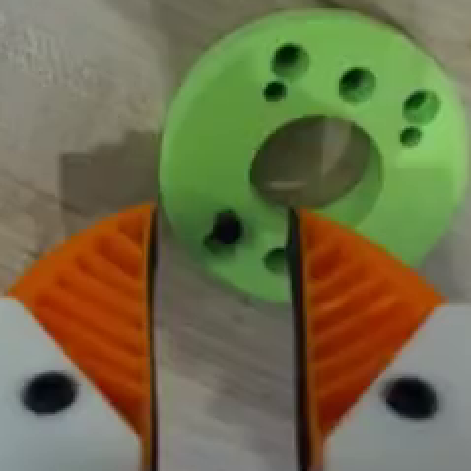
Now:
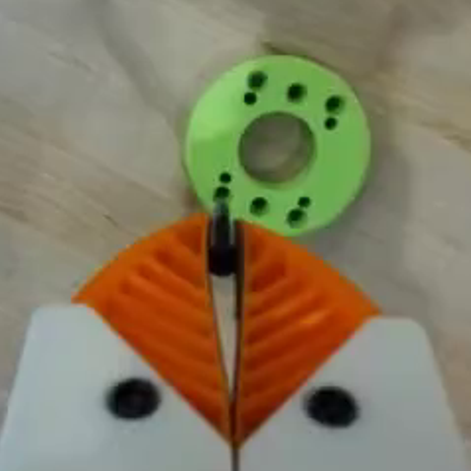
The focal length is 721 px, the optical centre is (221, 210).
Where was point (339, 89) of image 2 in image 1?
[428, 77]
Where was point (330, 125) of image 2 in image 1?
[408, 139]
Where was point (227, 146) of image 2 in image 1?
[233, 169]
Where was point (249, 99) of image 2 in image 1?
[273, 91]
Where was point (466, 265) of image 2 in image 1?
out of view
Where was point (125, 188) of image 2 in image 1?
[60, 211]
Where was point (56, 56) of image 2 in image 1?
out of view
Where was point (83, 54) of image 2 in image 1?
out of view
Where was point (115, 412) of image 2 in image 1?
on the gripper
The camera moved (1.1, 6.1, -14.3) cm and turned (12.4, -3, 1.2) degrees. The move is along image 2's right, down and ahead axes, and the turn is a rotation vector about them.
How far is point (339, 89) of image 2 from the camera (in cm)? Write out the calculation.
Match in image 1: (428, 77)
Lens distortion: small
Without the rotation = (428, 77) rotated by (-12.4, 3, -1.2) degrees = (465, 229)
Shift in y = 229 - 89 = 140 px
Pixels from centre = 229 - 210 = 19 px
Depth = (focal length * move down - pixels from centre * move ahead) / shift = (721 * 6.1 - 19 * (-14.3)) / 140 = (4398.1 - (-271.7)) / 140 = 4669.8 / 140 = 33.4 cm
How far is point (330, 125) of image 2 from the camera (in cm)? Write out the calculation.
Match in image 1: (408, 139)
Lens distortion: small
Without the rotation = (408, 139) rotated by (-12.4, 3, -1.2) degrees = (449, 291)
Shift in y = 291 - 125 = 166 px
Pixels from centre = 291 - 210 = 81 px
Depth = (focal length * move down - pixels from centre * move ahead) / shift = (721 * 6.1 - 81 * (-14.3)) / 166 = (4398.1 - (-1158.3)) / 166 = 5556.4 / 166 = 33.5 cm
